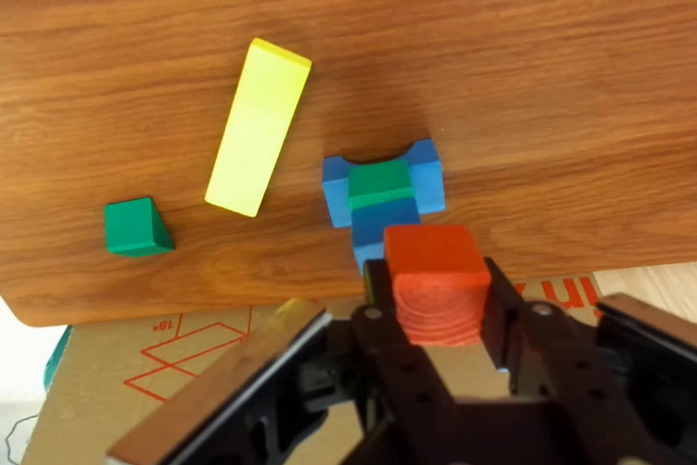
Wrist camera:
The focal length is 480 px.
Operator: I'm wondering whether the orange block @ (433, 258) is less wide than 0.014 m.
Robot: Nope
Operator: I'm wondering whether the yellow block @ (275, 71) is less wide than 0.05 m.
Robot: Yep
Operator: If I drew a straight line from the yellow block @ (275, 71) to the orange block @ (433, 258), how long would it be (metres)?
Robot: 0.131
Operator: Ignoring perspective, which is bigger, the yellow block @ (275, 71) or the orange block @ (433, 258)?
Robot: yellow block
